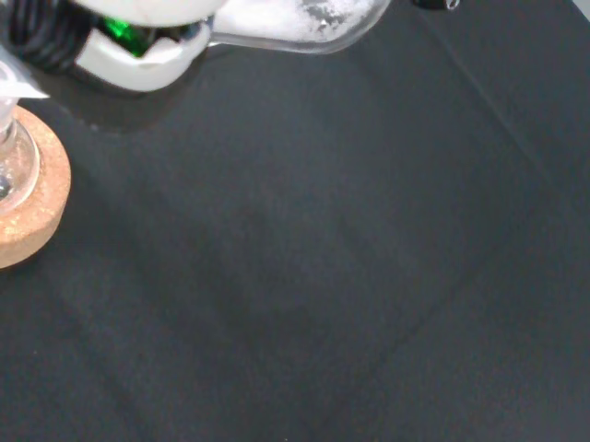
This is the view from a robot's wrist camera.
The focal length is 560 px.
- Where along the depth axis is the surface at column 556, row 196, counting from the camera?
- 51 centimeters, roughly.
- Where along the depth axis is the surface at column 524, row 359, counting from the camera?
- 40 centimeters, roughly.
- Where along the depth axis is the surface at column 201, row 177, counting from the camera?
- 34 centimeters, roughly.
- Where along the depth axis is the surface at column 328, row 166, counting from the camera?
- 39 centimeters, roughly.
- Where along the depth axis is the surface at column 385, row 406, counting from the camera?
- 33 centimeters, roughly.
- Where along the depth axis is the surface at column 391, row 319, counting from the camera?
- 36 centimeters, roughly.
